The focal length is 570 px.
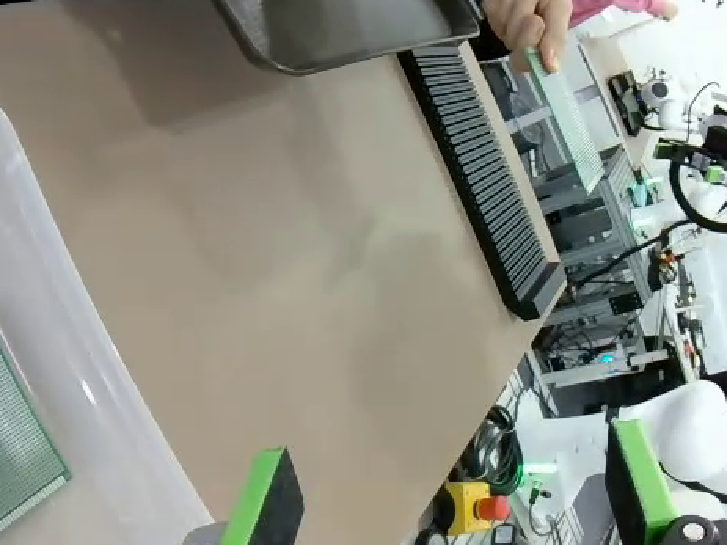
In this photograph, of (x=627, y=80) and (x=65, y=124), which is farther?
(x=627, y=80)

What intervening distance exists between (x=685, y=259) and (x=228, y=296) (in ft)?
9.201

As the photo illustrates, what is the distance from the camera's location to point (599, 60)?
2.291 m

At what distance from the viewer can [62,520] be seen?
30.6 centimetres

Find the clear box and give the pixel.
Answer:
(68, 297)

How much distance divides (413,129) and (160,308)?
0.487 meters

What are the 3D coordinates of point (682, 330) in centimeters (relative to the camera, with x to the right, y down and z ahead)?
(159.0, 28.5, 252.8)

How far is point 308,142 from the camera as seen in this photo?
1.964ft

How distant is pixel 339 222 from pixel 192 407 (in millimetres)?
270

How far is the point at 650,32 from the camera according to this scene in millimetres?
3689

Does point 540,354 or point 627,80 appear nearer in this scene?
point 627,80

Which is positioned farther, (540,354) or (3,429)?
(540,354)

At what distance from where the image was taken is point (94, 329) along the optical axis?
0.266 metres

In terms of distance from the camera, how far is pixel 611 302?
8.677 ft

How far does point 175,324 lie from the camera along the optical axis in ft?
1.380

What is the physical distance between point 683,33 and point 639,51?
1.268ft

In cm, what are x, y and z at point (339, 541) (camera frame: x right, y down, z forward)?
(-2.4, 24.4, 47.9)

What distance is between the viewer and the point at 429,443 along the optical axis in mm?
618
